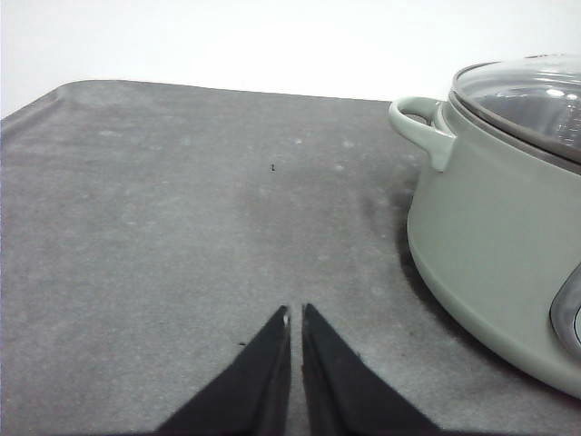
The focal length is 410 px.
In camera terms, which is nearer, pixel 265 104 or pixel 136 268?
pixel 136 268

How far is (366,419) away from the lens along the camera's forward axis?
74 mm

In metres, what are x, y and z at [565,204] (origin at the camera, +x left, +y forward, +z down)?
(-0.120, 0.189, -0.006)

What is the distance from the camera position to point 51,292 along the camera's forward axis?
0.286 metres

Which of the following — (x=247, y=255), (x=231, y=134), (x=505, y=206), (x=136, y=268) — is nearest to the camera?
(x=505, y=206)

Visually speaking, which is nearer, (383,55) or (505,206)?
(505,206)

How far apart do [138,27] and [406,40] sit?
43.4 cm

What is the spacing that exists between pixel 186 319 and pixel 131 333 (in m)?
0.034

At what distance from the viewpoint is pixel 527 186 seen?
0.202 m

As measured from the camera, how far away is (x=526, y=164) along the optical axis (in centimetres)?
20.1

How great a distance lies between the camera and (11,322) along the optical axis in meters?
0.261

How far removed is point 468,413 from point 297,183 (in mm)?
279

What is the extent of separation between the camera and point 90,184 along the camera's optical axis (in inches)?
16.25

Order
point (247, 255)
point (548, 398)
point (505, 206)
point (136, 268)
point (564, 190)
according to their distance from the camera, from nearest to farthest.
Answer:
1. point (564, 190)
2. point (505, 206)
3. point (548, 398)
4. point (136, 268)
5. point (247, 255)

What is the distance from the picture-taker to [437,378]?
249mm

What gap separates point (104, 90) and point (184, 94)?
4.96 inches

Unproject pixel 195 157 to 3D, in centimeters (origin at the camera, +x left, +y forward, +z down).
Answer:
(12.5, 48.3, -7.0)

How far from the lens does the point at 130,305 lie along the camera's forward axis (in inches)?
11.09

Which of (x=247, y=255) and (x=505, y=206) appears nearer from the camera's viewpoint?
(x=505, y=206)

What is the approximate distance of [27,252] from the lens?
31.8 cm

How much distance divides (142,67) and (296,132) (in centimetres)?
31.7

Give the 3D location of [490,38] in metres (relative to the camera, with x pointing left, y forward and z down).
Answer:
(-0.309, 0.681, -0.294)

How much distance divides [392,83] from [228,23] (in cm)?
29.2
